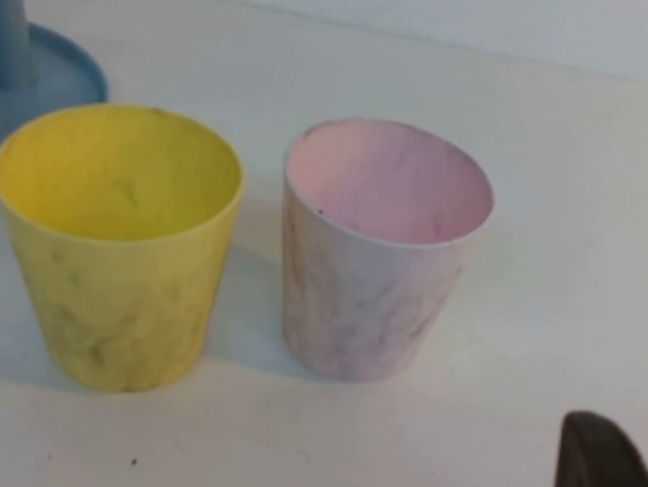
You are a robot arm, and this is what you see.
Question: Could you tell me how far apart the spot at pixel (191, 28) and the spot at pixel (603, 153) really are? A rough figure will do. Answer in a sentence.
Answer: The distance separating the spot at pixel (191, 28) and the spot at pixel (603, 153) is roughly 29 cm.

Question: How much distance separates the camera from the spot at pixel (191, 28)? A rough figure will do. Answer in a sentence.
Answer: From the look of it, the spot at pixel (191, 28) is 53 cm from the camera.

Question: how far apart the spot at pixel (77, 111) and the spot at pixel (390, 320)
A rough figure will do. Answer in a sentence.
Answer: From the spot at pixel (77, 111) to the spot at pixel (390, 320) it is 13 cm.

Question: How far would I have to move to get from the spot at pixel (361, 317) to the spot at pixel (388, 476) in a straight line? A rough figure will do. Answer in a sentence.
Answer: The direct distance between the spot at pixel (361, 317) and the spot at pixel (388, 476) works out to 6 cm.

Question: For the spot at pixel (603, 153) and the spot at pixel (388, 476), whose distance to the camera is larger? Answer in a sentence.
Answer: In this photo, of the spot at pixel (603, 153) and the spot at pixel (388, 476), the more distant one is the spot at pixel (603, 153).

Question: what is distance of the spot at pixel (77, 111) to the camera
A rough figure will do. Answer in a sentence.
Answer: The z-distance from the camera to the spot at pixel (77, 111) is 26 cm.

